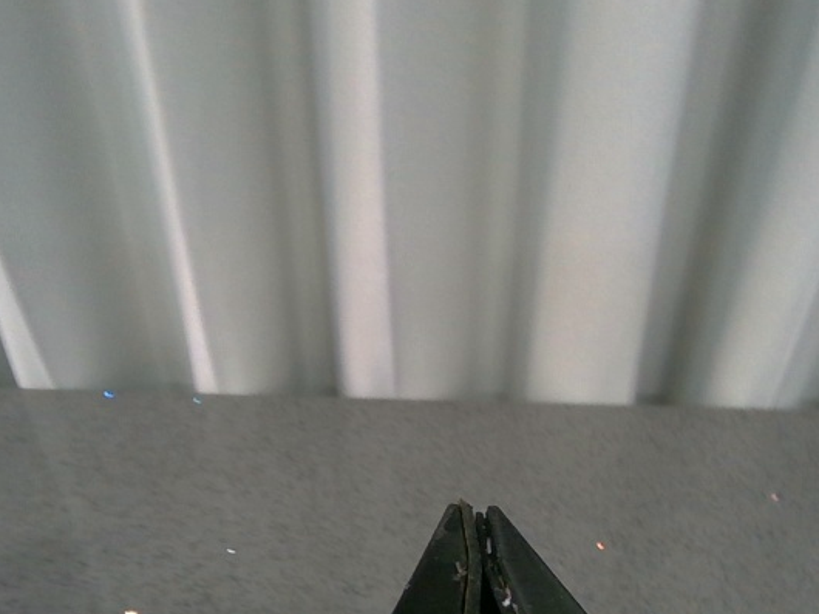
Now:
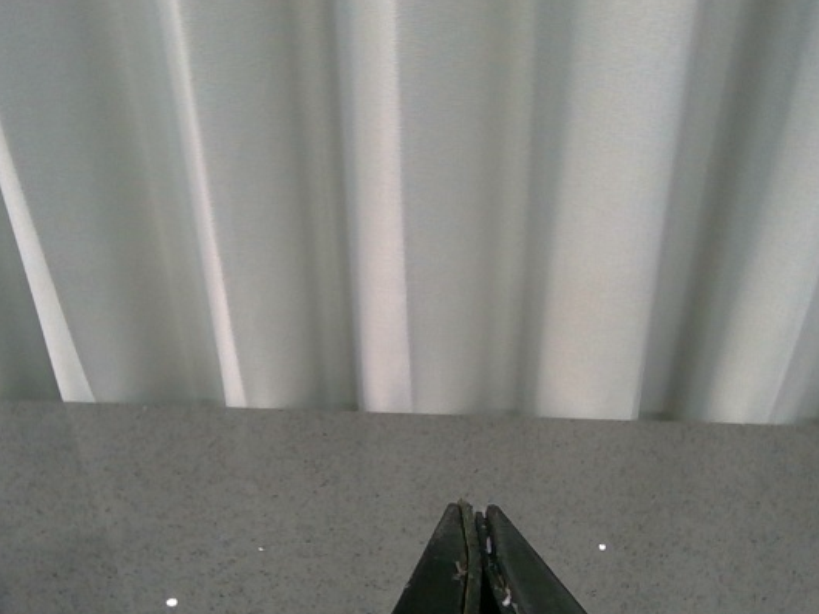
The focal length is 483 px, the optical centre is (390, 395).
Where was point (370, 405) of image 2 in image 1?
[350, 390]
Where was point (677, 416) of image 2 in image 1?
[675, 399]
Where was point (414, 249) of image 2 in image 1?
[398, 221]
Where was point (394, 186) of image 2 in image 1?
[375, 149]
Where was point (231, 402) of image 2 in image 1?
[201, 388]
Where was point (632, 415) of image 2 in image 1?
[628, 399]
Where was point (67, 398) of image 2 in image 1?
[23, 384]
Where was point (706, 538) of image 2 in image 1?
[710, 534]
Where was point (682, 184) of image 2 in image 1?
[689, 149]
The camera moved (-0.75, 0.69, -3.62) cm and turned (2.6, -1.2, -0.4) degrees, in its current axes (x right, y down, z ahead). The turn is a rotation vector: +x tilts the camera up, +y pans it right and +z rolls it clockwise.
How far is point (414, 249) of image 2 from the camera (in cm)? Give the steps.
Match in image 1: (398, 221)
Lens distortion: small
Without the rotation = (398, 221) rotated by (-2.6, 1.2, 0.4) degrees = (409, 245)
Shift in x = 409 - 414 = -5 px, too small to triangulate
Estimated depth: about 48.3 cm
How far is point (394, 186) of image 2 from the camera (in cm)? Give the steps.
Match in image 1: (375, 149)
Lens distortion: small
Without the rotation = (375, 149) rotated by (-2.6, 1.2, 0.4) degrees = (387, 176)
Shift in y = 176 - 186 = -10 px
Pixels from centre = 176 - 395 = -219 px
Depth = (focal length * move down - pixels from centre * move ahead) / shift = (483 * 0.69 - (-219) * (-3.62)) / (-10) = (333.27 - 792.78) / (-10) = -459.51 / (-10) = 46.0 cm
